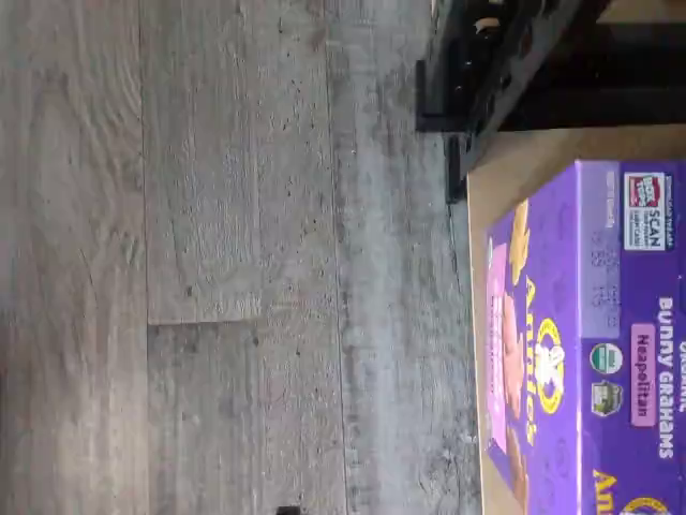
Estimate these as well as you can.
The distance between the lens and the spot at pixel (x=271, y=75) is 49.6 cm.
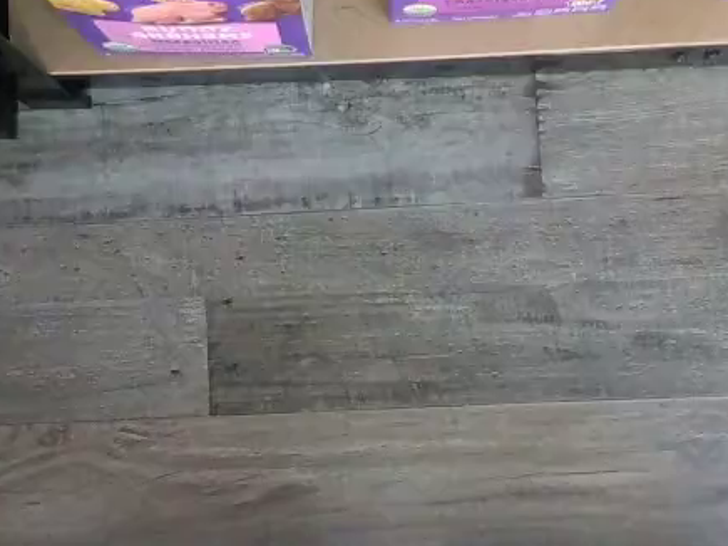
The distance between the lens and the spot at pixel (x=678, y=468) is 69.2 cm.
